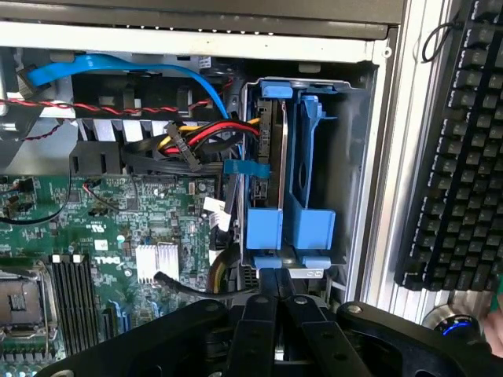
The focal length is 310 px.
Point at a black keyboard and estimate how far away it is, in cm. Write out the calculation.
Pixel: (451, 249)
Edges: (449, 52), (449, 290)
Size in the image = 290 - 52 = 238 px
Actual size ~ 27.0 cm
Distance from the camera = focal length * actual size / size in the image = 310 * 27.0 / 238 = 35.2 cm
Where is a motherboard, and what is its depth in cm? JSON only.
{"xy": [77, 271], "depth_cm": 33.2}
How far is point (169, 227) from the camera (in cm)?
33.5
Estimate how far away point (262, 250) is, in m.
0.201
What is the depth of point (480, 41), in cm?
28.9
